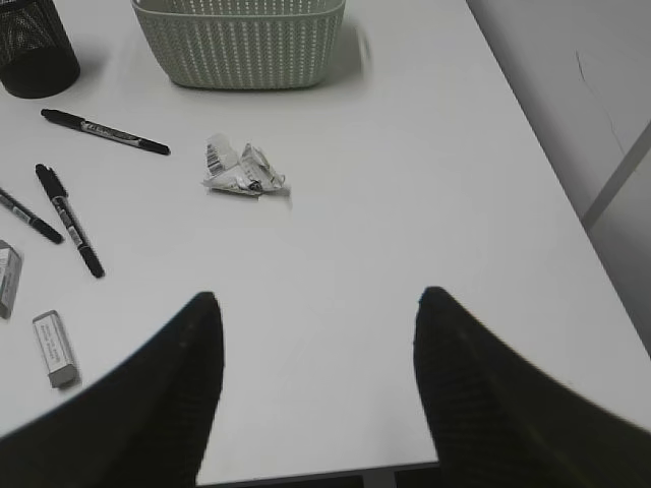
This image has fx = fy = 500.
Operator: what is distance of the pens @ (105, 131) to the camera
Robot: 46.9 cm
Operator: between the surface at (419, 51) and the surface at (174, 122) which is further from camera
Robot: the surface at (419, 51)
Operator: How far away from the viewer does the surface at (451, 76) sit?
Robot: 54.5 cm
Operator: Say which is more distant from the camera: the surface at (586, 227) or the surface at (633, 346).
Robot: the surface at (586, 227)
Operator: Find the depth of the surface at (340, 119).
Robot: 49.9 cm
